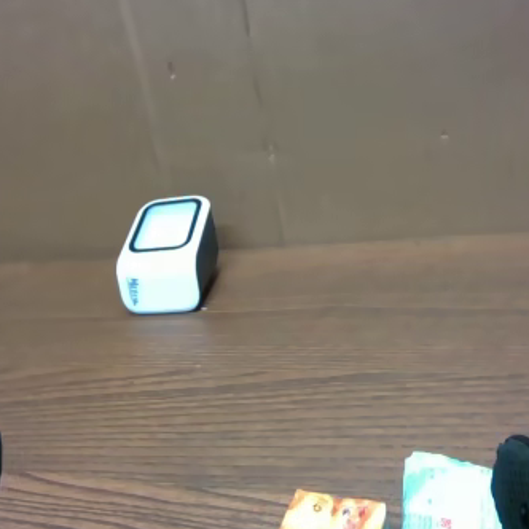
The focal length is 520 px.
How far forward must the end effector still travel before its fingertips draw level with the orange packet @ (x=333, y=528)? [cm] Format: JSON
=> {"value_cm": 10.9}
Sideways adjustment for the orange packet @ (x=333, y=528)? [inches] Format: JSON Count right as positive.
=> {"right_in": 1.6}
